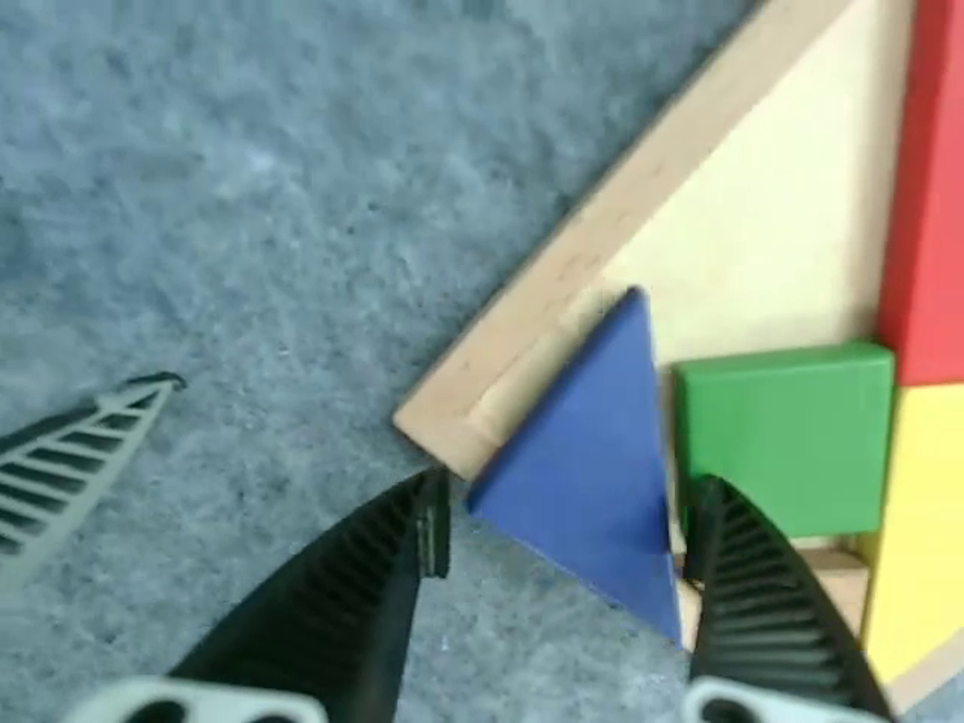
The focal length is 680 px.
After a horizontal flip of the picture, which one should I tell a viewer is the rightmost, the green square or the blue triangle?
a) the green square
b) the blue triangle
Answer: b
Which half of the photo should I crop off to remove the green square, right or left?
a) left
b) right
Answer: b
